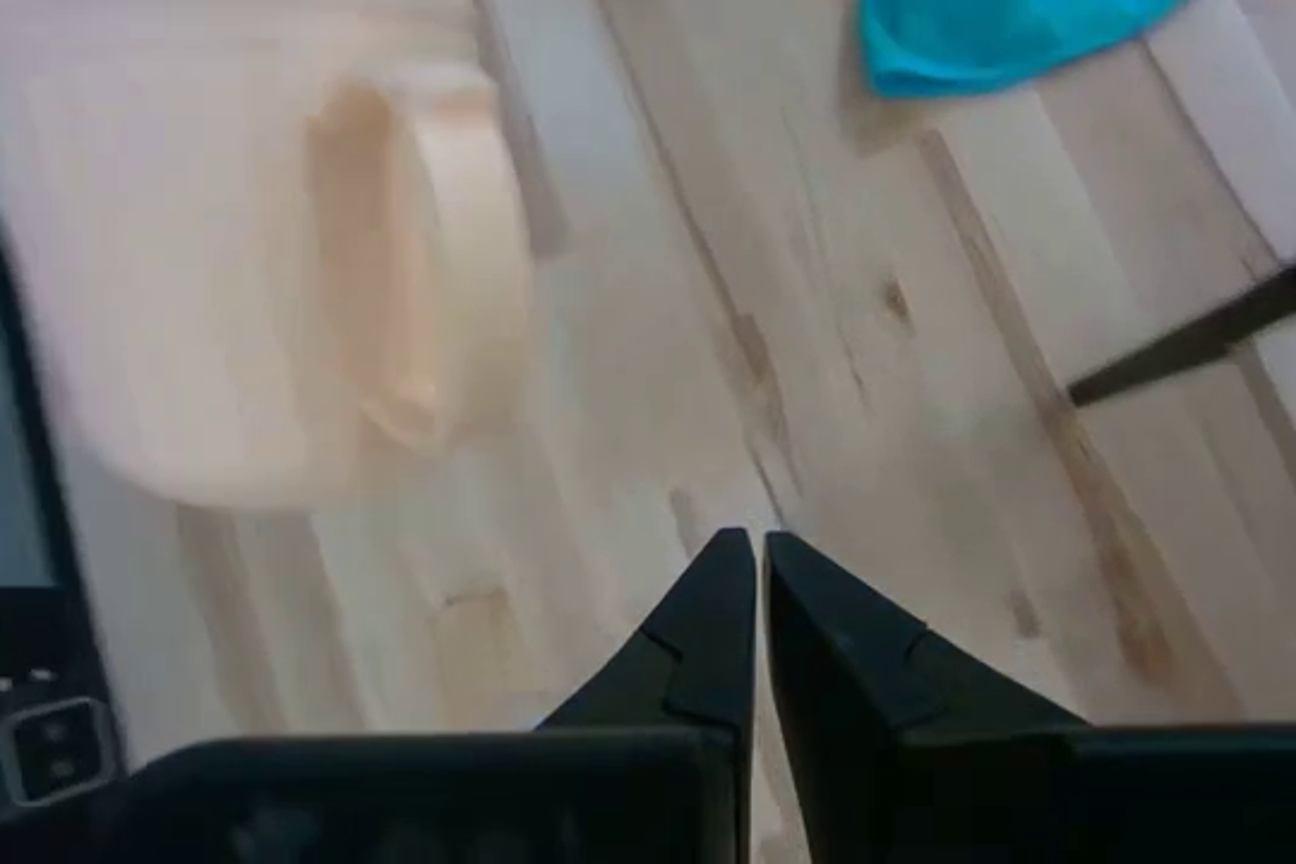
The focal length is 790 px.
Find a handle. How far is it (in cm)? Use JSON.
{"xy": [454, 373], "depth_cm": 11.4}
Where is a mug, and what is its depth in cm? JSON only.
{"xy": [248, 159], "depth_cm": 11.8}
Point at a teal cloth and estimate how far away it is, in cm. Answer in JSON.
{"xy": [946, 46], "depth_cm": 34.3}
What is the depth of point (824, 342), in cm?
35.4
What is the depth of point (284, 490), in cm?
14.0
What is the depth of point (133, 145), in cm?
11.5
